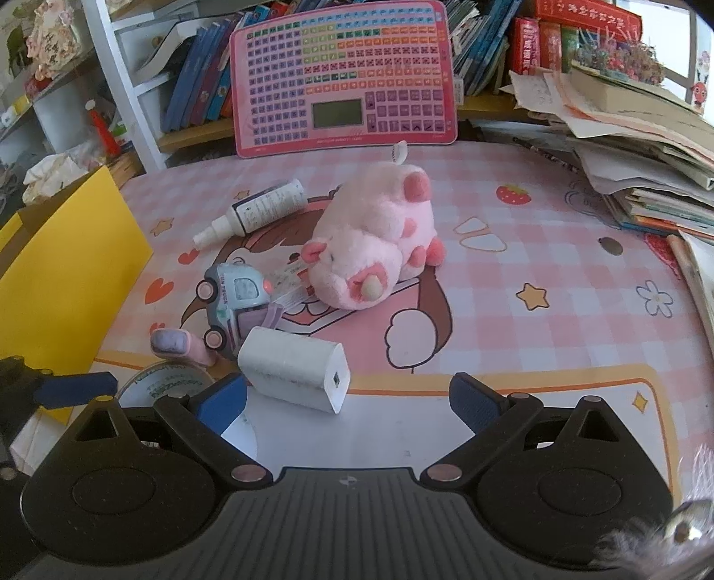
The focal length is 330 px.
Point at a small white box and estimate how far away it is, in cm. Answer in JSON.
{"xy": [306, 371], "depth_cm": 15.9}
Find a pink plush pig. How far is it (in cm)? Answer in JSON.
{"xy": [375, 238], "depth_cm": 20.3}
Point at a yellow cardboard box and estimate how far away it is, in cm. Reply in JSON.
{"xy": [75, 252], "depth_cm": 21.8}
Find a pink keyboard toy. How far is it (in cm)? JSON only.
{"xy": [350, 75], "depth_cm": 37.8}
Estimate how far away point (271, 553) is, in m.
0.037
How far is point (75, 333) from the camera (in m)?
0.218
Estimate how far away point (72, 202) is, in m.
0.208
